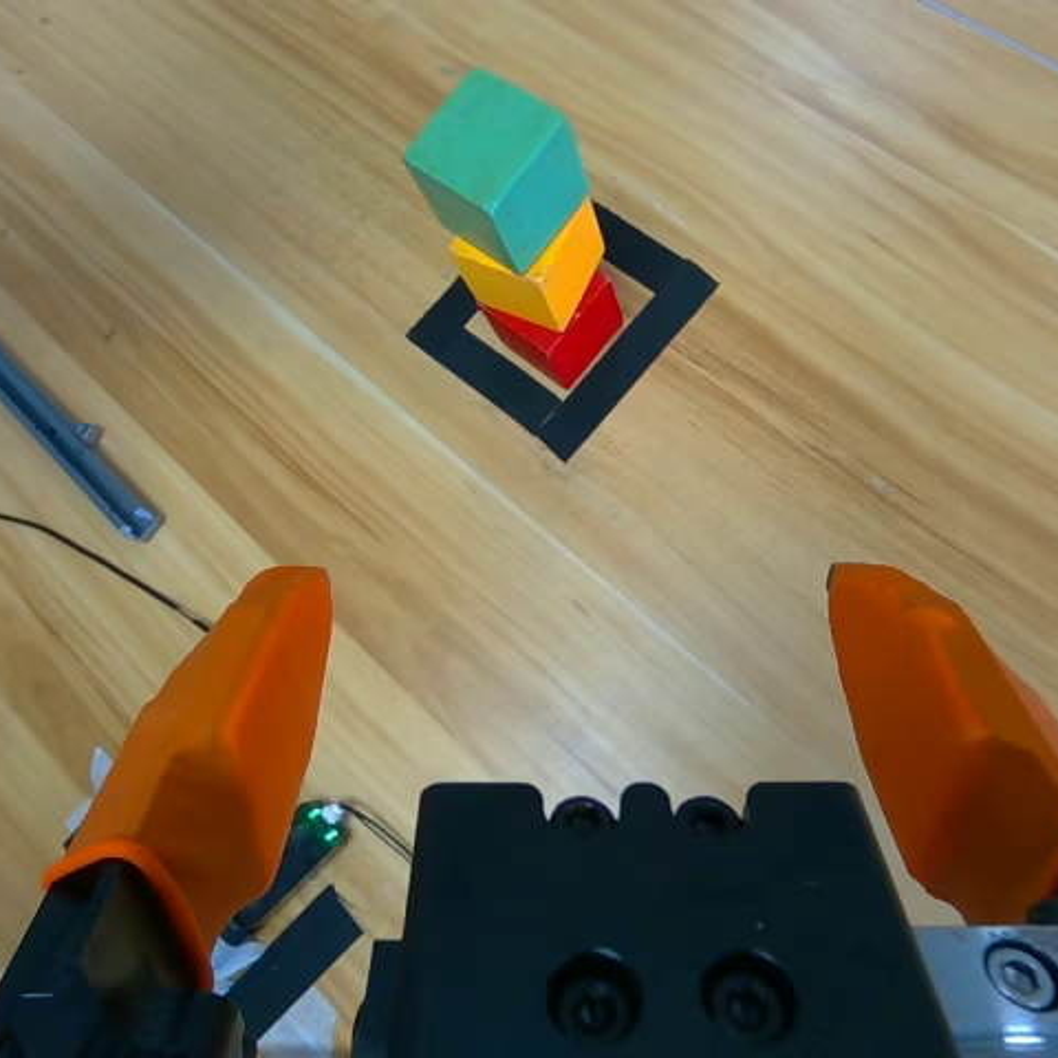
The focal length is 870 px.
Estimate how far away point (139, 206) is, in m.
0.46
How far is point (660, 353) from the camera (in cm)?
37.4
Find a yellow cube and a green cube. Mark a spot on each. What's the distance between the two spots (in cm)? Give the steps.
Yellow cube: at (543, 296), depth ≈ 31.5 cm
Green cube: at (494, 159), depth ≈ 27.2 cm
Gap in the image plane ≈ 3.4 cm
Depth gap = 31.5 - 27.2 = 4.3 cm
Total distance = √(gap in the image plane² + depth gap²) = √(3.4² + 4.3²) = 5.5 cm
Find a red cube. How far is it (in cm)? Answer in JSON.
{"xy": [558, 353], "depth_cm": 35.6}
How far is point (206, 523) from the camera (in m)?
0.41
